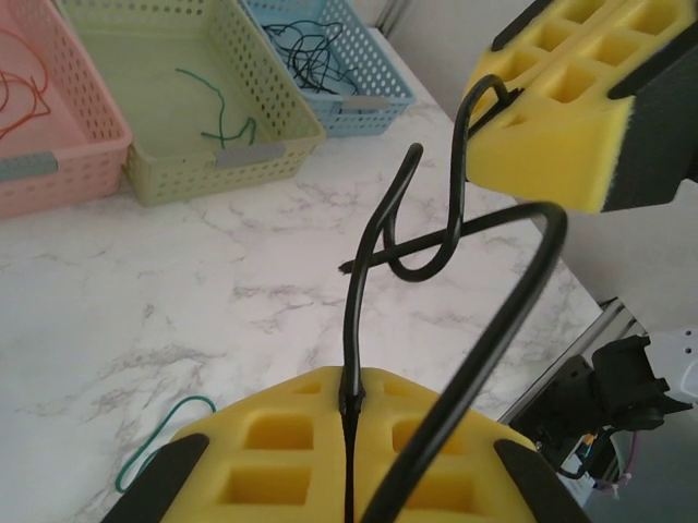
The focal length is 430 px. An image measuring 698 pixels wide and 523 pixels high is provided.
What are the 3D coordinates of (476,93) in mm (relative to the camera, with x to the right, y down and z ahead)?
(36, -47, 118)

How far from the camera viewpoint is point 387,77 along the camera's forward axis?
2.159ft

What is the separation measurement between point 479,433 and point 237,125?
1.787 ft

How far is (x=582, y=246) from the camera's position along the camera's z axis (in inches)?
30.59

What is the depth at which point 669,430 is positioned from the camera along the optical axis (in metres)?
0.65

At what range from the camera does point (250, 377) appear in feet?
1.28

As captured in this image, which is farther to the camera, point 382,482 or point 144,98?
point 144,98

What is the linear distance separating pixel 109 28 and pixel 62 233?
0.993ft

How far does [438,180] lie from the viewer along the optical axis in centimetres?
69.4

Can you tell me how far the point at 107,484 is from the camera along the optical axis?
30.4 centimetres

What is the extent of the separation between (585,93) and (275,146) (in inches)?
14.64

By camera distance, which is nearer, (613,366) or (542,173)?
(542,173)

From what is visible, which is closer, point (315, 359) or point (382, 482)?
point (382, 482)

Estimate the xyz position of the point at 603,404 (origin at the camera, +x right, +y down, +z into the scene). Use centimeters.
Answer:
(28.2, 15.9, 46.3)

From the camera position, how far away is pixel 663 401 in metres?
0.42

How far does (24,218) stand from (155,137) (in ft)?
0.53

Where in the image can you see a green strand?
[220,109]

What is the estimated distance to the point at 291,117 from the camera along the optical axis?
520 millimetres
